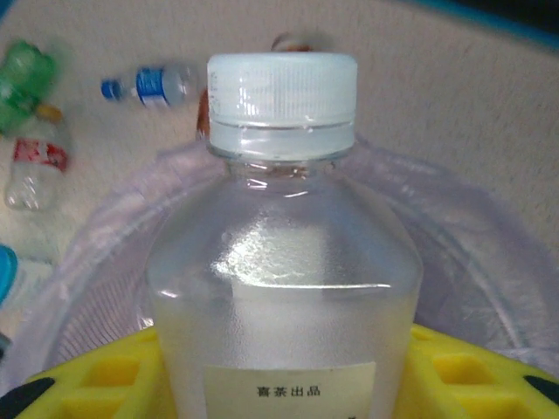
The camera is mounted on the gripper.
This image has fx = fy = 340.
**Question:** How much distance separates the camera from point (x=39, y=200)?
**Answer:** 494 millimetres.

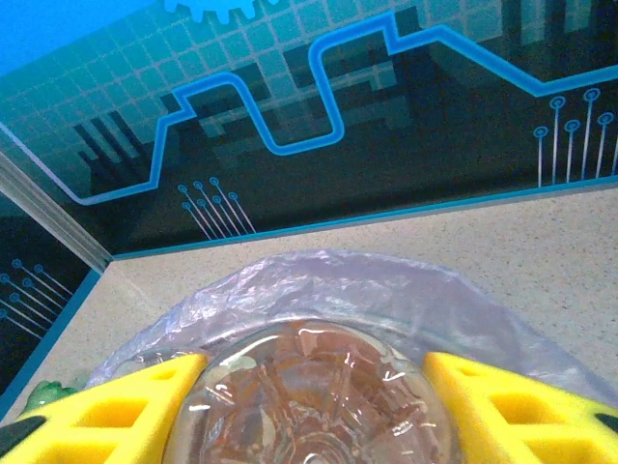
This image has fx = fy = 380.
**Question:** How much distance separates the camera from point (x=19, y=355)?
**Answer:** 732 millimetres.

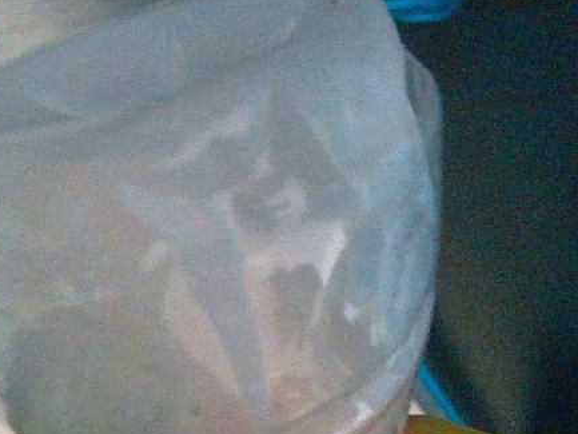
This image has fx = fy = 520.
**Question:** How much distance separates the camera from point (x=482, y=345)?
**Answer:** 356 millimetres.

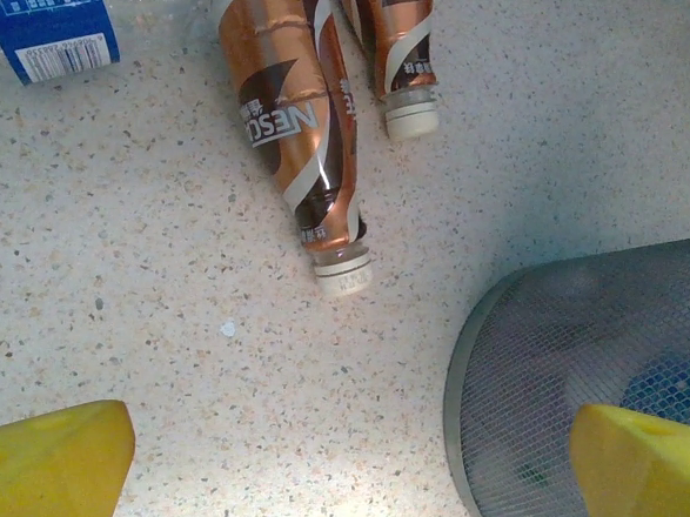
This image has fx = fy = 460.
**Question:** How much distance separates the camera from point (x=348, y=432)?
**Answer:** 267 millimetres.

